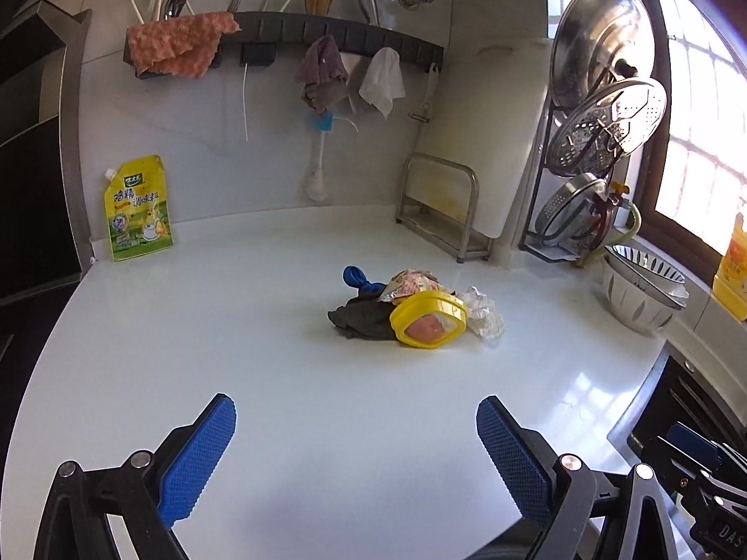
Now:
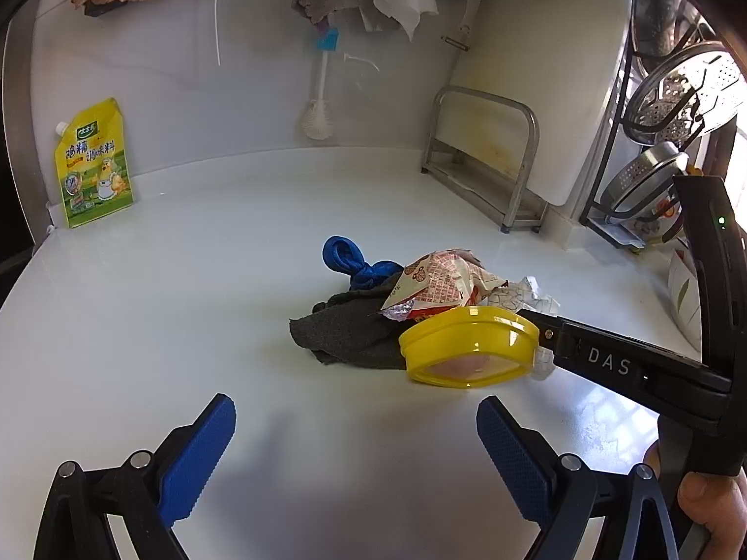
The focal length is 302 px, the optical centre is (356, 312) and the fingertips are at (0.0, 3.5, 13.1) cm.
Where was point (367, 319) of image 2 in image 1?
[371, 307]
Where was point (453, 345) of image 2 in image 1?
[420, 312]
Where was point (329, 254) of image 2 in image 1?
[347, 275]
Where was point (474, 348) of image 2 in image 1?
[432, 312]
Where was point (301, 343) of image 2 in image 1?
[336, 322]
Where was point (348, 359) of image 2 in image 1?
[364, 331]
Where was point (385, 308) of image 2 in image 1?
[381, 296]
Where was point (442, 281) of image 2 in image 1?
[411, 285]
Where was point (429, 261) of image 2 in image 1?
[404, 274]
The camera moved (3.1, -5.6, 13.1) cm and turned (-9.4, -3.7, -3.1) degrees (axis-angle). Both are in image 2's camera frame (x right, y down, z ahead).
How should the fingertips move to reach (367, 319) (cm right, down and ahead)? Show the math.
In image 1: (371, 307)
Lens distortion: small
With the camera's turn undone = (371, 307) rotated by (9.4, 3.7, 3.1) degrees = (393, 258)
Disparity in y = 258 - 319 = -61 px
Pixels from centre = 258 - 312 = -54 px
Depth = (focal length · move down - pixels from centre · move ahead) / disparity = (302 · (-5.6) - (-54) · 13.1) / (-61) = (-1691.2 - (-707.4)) / (-61) = -983.8 / (-61) = 16.1 cm
Right of the camera = (x - centre x) · depth / focal length = (367 - 356) · 16.1 / 302 = 0.6 cm
Down from the camera = (y - centre y) · depth / focal length = (319 - 312) · 16.1 / 302 = 0.4 cm
From the fingertips = (right, down, depth) - fingertips = (0.6, 0.4, 16.1) - (0.0, 3.5, 13.1) = (0.6, -3.1, 3.0) cm
Between the fingers? no
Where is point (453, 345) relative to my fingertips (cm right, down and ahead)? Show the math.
In image 1: (420, 312)
Lens distortion: small
With the camera's turn undone = (420, 312) rotated by (9.4, 3.7, 3.1) degrees = (443, 266)
Disparity in y = 266 - 345 = -79 px
Pixels from centre = 266 - 312 = -46 px
Depth = (focal length · move down - pixels from centre · move ahead) / disparity = (302 · (-5.6) - (-46) · 13.1) / (-79) = (-1691.2 - (-602.6)) / (-79) = -1088.6 / (-79) = 13.8 cm
Right of the camera ≈ 4.6 cm
Down from the camera ≈ 1.6 cm
From the fingertips = (right, down, depth) - fingertips = (4.6, 1.6, 13.8) - (0.0, 3.5, 13.1) = (4.6, -1.9, 0.7) cm
Between the fingers? maybe
